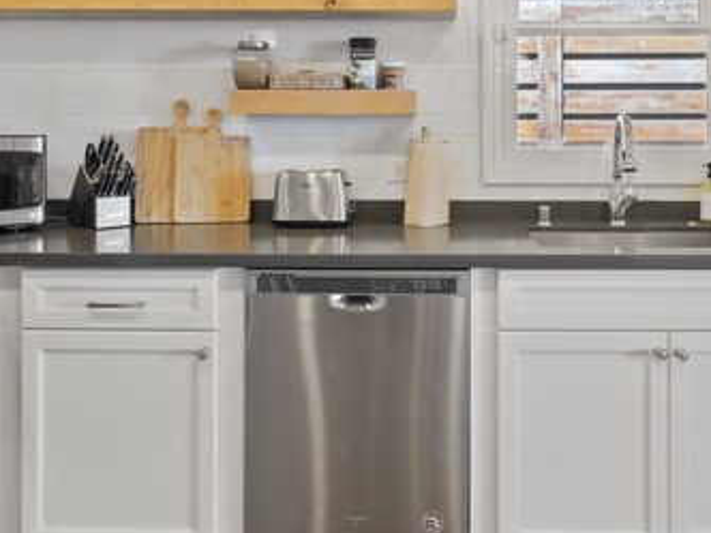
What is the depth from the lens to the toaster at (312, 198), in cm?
295.3
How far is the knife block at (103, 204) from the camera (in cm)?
291.6
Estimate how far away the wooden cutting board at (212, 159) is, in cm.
303.3
